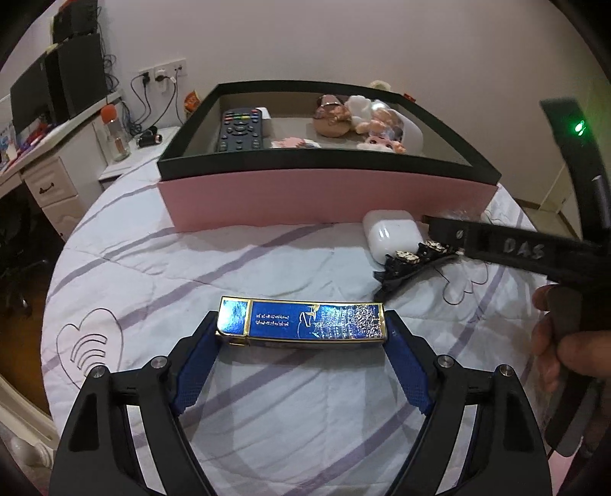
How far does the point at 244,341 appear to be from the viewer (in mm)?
100

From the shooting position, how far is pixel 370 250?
0.15 m

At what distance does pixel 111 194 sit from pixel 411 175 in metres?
0.27

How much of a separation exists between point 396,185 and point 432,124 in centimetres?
17.6

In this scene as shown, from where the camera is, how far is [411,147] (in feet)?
0.67

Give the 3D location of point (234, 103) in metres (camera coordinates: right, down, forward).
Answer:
(-0.093, -0.209, 0.276)

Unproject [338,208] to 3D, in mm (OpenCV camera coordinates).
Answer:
(27, -30, 160)

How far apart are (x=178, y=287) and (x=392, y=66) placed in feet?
4.09

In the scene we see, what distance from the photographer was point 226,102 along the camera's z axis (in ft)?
0.90

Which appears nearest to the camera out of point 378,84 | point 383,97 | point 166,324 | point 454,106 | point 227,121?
point 166,324

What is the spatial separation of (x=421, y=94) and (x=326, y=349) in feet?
4.41

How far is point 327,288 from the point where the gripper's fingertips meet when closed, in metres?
0.02

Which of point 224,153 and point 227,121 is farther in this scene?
point 227,121

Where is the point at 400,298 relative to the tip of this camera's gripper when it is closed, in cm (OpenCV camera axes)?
(6.2, -0.6, 0.3)

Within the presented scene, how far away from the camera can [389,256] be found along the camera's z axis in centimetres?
12.9

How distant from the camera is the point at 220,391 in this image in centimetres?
9.4

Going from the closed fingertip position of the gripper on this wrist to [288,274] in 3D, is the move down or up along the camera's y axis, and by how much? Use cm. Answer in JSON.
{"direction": "up", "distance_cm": 2.1}

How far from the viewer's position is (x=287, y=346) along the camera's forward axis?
103mm

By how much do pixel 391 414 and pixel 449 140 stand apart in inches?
10.78

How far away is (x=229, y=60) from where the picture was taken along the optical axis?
2.421 feet

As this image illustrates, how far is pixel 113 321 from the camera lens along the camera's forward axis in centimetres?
10.6

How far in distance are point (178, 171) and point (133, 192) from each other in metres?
0.10

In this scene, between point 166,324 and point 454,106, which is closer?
point 166,324

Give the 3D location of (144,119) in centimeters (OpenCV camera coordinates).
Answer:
(-77.2, -65.5, 84.4)

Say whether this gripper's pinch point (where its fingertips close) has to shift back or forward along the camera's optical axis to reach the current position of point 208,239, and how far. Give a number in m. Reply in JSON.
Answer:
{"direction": "forward", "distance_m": 0.022}

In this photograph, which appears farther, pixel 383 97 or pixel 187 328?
pixel 383 97

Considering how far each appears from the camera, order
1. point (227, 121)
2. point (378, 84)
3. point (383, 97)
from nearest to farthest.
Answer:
point (227, 121), point (383, 97), point (378, 84)
